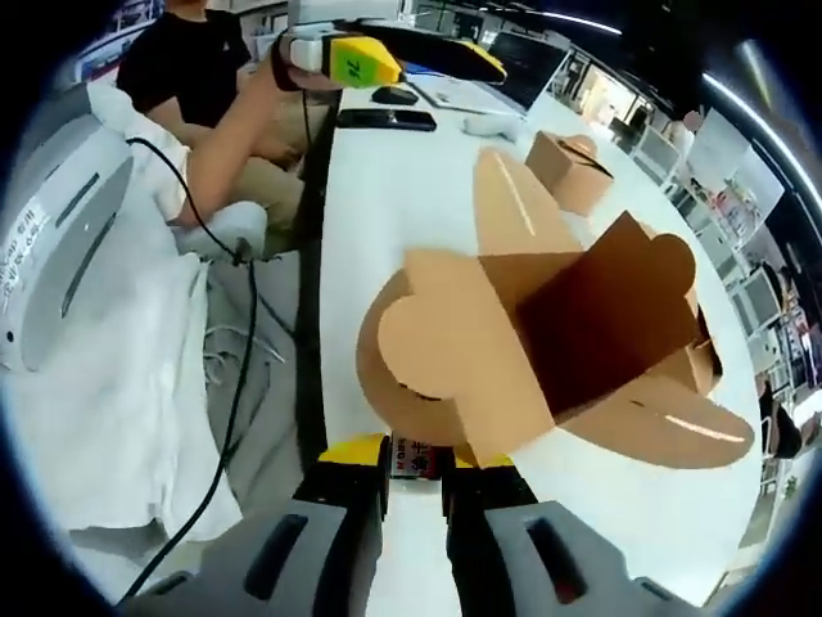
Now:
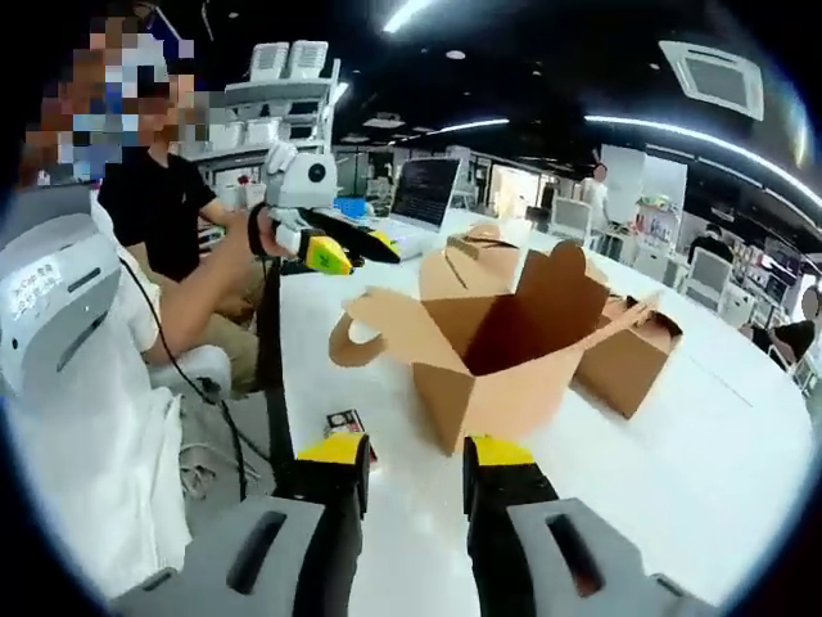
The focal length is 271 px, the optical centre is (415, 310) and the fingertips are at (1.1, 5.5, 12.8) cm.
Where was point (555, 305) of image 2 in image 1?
[637, 305]
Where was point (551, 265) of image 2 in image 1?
[649, 252]
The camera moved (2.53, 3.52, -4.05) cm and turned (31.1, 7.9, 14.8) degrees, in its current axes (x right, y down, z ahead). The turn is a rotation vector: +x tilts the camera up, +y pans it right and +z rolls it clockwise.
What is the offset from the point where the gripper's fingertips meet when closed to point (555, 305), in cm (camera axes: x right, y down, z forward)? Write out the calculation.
In image 1: (637, 305)
Lens distortion: too large to triangulate
Depth by eye ≈ 18.9 cm
Right of the camera ≈ 10.8 cm
Down from the camera ≈ -0.4 cm
From the fingertips = (right, down, depth) − fingertips = (10.8, -0.4, 18.9) − (1.1, 5.5, 12.8) = (9.7, -5.9, 6.1) cm
Would the fingertips close on that exact spot? no
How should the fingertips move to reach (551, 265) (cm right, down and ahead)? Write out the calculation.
In image 1: (649, 252)
Lens distortion: too large to triangulate
Depth by eye ≈ 19.5 cm
Right of the camera ≈ 10.9 cm
Down from the camera ≈ -3.6 cm
From the fingertips = (right, down, depth) − fingertips = (10.9, -3.6, 19.5) − (1.1, 5.5, 12.8) = (9.8, -9.1, 6.7) cm
Would the fingertips close on that exact spot? no
